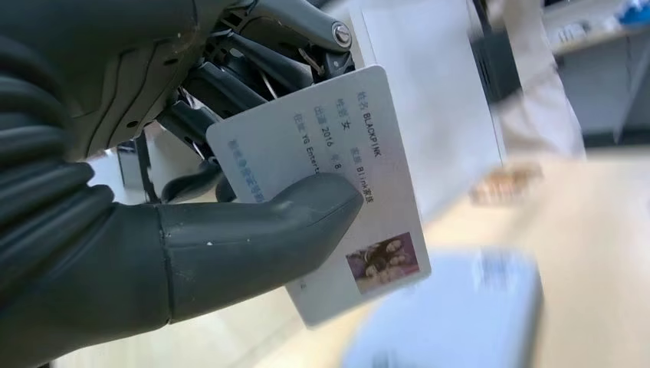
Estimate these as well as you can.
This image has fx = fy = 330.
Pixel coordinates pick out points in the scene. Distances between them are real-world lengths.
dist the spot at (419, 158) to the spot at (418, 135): 0.026 m
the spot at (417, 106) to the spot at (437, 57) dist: 0.063 m
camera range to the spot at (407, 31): 0.343 m
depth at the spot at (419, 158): 0.369 m
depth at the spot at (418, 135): 0.364 m
